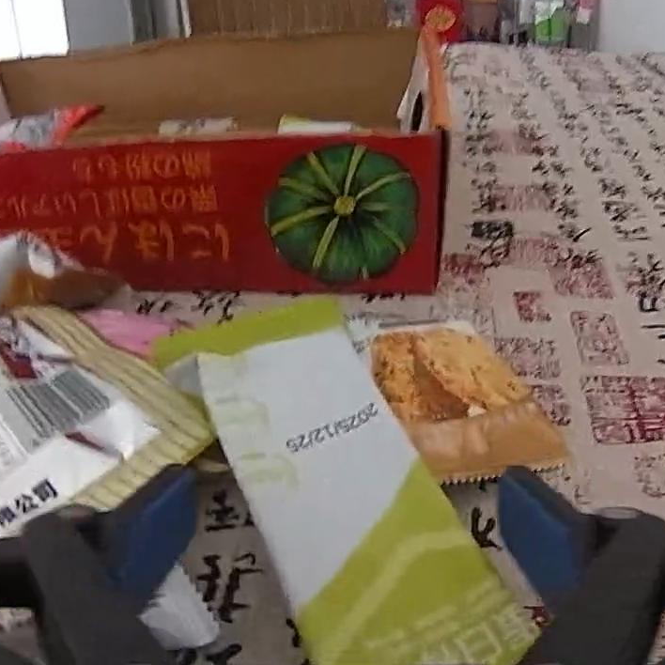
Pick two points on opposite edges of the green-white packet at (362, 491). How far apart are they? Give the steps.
Real size ~ 3.8 cm
Opposite edges: (269, 548), (418, 457)
Size in the image = sqrt((418 - 269)**2 + (548 - 457)**2) = 175 px
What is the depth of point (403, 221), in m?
0.261
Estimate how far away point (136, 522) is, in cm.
10.0
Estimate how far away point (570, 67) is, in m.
0.625
